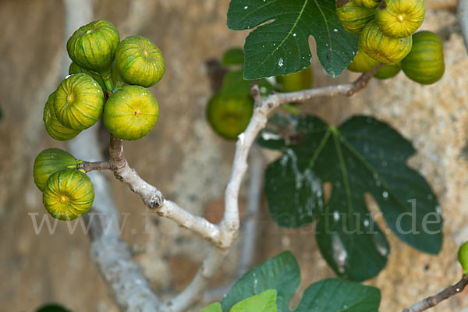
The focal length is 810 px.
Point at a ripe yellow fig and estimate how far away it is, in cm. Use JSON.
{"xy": [131, 112], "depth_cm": 51.0}
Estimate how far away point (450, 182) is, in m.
0.785
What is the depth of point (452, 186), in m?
0.783
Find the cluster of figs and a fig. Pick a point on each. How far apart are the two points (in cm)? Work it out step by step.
Cluster of figs: pixel (91, 101), depth ≈ 51.4 cm
Fig: pixel (79, 101), depth ≈ 51.1 cm
Difference in the image plane ≈ 0.7 cm
Depth difference = 51.4 - 51.1 = 0.3 cm
Distance = √(difference in the image plane² + depth difference²) = √(0.7² + 0.3²) = 0.8 cm
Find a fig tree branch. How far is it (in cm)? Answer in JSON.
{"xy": [152, 193], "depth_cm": 58.5}
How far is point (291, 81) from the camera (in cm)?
82.6
